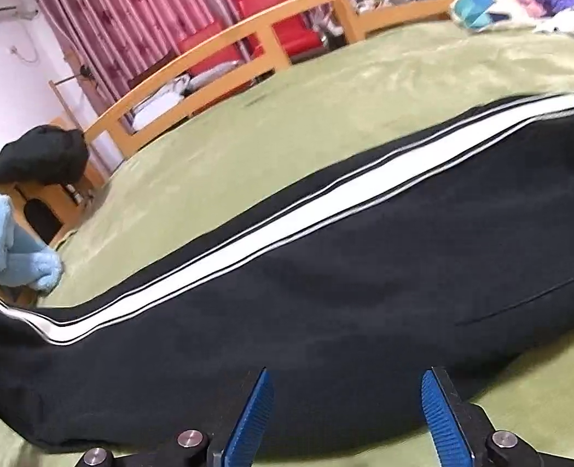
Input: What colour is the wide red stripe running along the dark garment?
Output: It's white, not red.
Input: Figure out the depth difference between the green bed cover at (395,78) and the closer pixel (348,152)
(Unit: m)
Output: about 0.181 metres
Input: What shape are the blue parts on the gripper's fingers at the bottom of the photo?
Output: They are narrow, slanted strips that taper towards the top.
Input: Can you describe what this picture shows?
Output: A striped black garment is spread across a green bed with a wooden rail, with two gripper fingers reaching in from below and curtains in the background.
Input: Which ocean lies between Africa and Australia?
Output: The Indian Ocean
